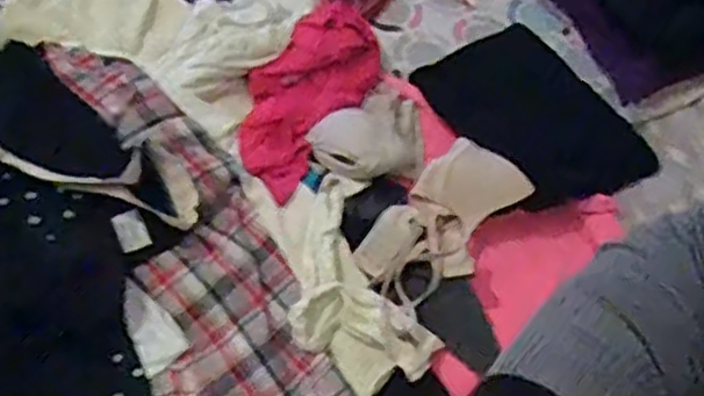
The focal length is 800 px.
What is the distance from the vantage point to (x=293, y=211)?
1.023 m

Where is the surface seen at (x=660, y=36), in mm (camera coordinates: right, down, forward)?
(447, -234, 1131)

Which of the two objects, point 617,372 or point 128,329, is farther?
point 128,329

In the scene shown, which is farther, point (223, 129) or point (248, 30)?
point (248, 30)

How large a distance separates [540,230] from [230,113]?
43.4 centimetres

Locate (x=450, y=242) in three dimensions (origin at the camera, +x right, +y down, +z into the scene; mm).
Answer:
(123, 55, 1004)

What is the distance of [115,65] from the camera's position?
104.7 cm

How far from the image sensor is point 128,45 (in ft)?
3.768

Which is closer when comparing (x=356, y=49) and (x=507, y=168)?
(x=507, y=168)

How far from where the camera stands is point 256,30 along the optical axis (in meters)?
1.154

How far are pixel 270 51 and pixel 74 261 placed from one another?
40.0 cm

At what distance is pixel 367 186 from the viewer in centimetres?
102.4

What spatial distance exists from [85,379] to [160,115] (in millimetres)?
326

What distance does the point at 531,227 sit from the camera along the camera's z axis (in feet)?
3.255

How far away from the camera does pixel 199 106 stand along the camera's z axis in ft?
3.423

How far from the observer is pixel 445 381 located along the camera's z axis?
3.079ft

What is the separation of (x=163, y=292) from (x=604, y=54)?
0.717m

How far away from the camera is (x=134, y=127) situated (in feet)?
3.215

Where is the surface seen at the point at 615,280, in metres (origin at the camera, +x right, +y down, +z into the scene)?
(0.116, 0.037, 0.349)

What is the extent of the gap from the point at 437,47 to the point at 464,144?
9.78 inches

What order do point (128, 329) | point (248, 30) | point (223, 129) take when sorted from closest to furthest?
point (128, 329), point (223, 129), point (248, 30)

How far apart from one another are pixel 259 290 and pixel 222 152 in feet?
0.628

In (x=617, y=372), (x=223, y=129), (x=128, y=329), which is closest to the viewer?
(x=617, y=372)
